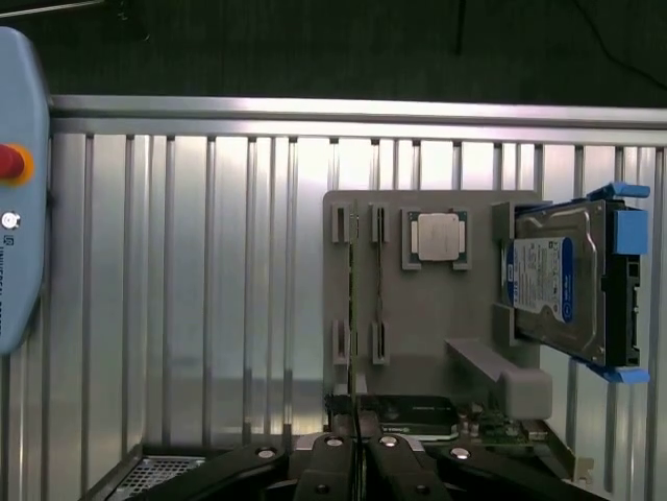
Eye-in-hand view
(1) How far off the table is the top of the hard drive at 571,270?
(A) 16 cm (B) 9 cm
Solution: A
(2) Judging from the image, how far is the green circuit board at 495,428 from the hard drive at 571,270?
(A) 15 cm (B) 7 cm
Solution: A
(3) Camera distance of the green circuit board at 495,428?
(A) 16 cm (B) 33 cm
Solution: B
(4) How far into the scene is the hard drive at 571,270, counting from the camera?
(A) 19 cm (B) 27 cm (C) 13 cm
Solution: B
